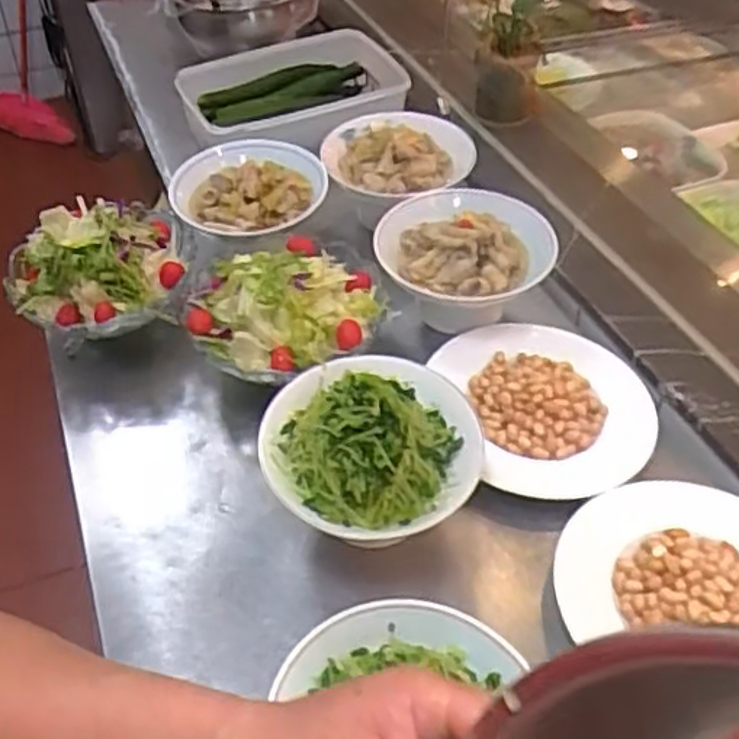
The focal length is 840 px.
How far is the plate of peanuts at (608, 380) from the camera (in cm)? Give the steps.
Opposite edges: (429, 367), (631, 369)
True size ≈ 20.6 cm
Size in pixels = √((631 - 429)² + (369 - 367)²) = 202 px
Depth = focal length · true size / size in pixels = 840 · 20.6 / 202 = 85.7 cm
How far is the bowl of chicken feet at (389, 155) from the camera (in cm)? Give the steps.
Opposite edges: (320, 154), (476, 154)
True size ≈ 20.6 cm
Size in pixels = 476 - 320 = 156 px
Depth = focal length · true size / size in pixels = 840 · 20.6 / 156 = 110.9 cm
